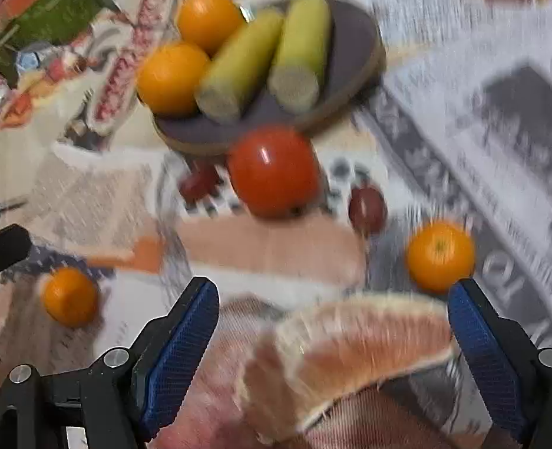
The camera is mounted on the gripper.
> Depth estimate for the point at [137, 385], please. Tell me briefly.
Estimated at 7.3 cm.
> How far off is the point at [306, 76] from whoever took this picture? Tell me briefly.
About 22.0 cm from the camera.
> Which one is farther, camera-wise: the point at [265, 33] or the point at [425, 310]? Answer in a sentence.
The point at [265, 33] is further away.
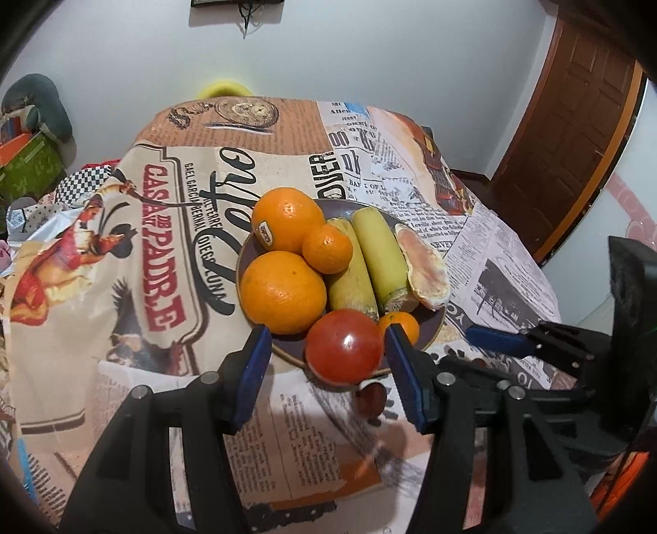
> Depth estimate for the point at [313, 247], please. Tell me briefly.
Estimated at 17.5 cm.
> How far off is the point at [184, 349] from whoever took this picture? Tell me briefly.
About 16.3 cm from the camera.
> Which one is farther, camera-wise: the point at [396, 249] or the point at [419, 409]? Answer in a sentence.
The point at [396, 249] is further away.
